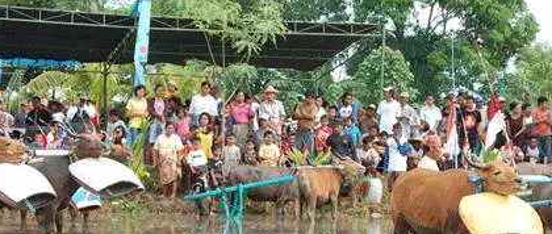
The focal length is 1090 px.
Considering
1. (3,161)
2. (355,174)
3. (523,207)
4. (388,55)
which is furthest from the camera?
(388,55)

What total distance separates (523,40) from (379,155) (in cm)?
2136

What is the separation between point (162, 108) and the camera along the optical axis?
20994 millimetres

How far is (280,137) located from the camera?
21234 millimetres

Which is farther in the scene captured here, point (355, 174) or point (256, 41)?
point (256, 41)

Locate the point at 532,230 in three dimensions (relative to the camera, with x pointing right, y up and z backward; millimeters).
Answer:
(2503, -1107, -10539)

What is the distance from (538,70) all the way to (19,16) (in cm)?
2484

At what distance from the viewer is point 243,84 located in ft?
111

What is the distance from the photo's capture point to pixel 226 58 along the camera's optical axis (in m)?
26.5

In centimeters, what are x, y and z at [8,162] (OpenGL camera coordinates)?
(-345, -58, -1406)

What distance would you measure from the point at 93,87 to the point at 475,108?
1290 cm

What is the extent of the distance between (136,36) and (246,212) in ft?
16.0

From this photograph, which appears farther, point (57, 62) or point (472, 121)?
point (57, 62)

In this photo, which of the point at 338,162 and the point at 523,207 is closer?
the point at 523,207

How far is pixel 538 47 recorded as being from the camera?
44.7 meters

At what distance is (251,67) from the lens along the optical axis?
28178 millimetres

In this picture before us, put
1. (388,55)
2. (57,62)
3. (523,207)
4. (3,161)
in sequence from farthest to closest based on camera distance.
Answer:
(388,55)
(57,62)
(3,161)
(523,207)

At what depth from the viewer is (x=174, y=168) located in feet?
65.6

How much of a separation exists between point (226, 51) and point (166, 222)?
8.16m

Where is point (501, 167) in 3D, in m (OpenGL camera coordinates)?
(2.28, -0.51, -10.96)

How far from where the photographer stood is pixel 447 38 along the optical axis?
39.6 metres

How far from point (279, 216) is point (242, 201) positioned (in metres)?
1.20

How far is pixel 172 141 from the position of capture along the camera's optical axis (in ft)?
65.5
